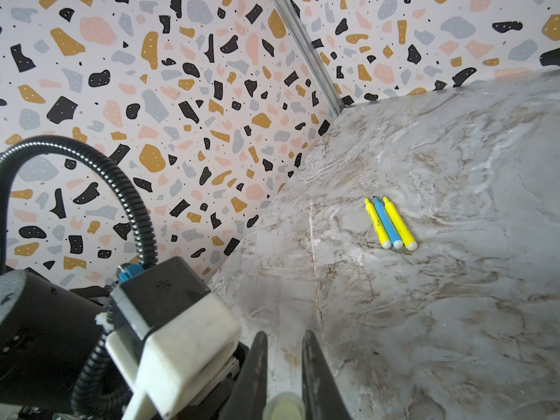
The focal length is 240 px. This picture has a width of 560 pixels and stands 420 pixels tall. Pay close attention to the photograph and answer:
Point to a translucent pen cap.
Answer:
[283,406]

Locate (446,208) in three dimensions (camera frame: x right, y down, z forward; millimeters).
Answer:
(259, -1, 363)

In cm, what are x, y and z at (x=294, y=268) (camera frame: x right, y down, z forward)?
(3.1, 11.4, 49.0)

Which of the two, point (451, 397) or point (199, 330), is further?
point (451, 397)

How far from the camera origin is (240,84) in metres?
0.68

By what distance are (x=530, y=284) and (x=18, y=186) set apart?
2.834 ft

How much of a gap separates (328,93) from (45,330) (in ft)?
2.78

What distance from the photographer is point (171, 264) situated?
4.23 inches

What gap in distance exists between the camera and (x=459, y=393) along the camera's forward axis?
0.24m

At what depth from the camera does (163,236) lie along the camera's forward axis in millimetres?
658

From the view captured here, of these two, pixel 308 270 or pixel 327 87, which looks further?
pixel 327 87

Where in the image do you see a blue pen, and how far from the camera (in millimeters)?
[389, 224], 396 millimeters

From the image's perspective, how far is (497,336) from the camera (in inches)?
9.71

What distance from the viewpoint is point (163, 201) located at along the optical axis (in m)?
0.64

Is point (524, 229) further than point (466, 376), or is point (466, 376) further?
point (524, 229)

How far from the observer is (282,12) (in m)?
0.68

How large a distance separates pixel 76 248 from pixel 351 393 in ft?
2.11

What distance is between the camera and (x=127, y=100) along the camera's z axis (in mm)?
566

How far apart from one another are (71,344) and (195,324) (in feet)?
0.35
